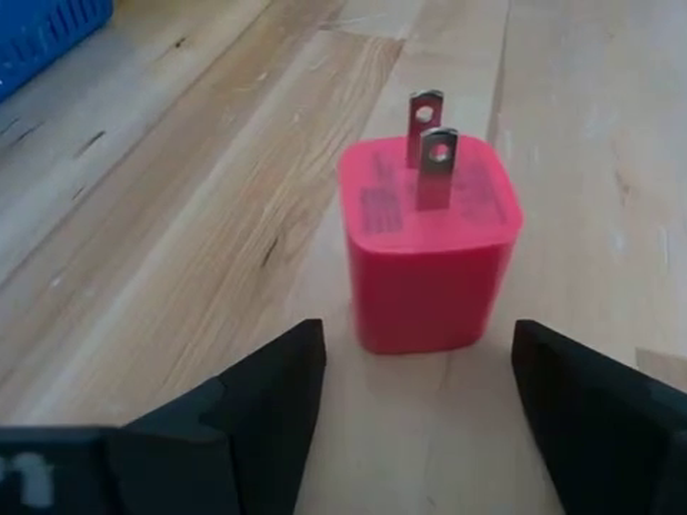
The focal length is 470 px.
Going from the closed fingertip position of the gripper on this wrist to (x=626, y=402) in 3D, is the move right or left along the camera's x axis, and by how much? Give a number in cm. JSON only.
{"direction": "right", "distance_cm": 2.3}

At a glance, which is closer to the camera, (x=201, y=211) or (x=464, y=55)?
(x=201, y=211)

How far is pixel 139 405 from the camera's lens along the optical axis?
10.6 cm

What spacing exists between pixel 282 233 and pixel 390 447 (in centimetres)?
6.7

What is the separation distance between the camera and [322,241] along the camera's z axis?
133 mm

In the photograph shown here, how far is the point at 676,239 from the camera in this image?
12.4cm

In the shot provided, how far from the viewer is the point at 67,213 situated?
148 millimetres

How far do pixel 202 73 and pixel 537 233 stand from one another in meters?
0.149

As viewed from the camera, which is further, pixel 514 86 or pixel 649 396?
pixel 514 86

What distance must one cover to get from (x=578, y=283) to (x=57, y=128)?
0.185m

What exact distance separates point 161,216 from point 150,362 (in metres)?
0.050

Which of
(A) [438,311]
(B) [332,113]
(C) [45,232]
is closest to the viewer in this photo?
(A) [438,311]

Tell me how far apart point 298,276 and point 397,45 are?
130 millimetres

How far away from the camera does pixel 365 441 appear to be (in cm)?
9.7

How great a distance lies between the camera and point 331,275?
12.5 cm

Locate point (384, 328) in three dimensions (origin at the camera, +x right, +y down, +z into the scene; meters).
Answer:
(0.009, 0.015, 0.098)

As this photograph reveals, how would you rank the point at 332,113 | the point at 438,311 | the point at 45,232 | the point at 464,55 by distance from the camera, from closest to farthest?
the point at 438,311, the point at 45,232, the point at 332,113, the point at 464,55

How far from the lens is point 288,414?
0.264 ft

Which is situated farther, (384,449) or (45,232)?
(45,232)

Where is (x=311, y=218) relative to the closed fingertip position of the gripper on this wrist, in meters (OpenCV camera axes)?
(-0.028, -0.032, 0.031)

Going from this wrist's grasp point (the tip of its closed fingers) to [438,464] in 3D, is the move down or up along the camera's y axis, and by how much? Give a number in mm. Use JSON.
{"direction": "down", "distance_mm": 22}

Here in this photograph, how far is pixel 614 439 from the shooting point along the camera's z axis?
6.6cm

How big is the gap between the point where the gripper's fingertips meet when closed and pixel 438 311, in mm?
18

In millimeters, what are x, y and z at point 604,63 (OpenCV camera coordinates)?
(109, -81, 185)

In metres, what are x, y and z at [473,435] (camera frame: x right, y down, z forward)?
(0.027, 0.038, 0.095)

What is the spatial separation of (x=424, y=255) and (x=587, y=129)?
0.116 m

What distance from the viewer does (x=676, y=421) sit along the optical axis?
2.30 inches
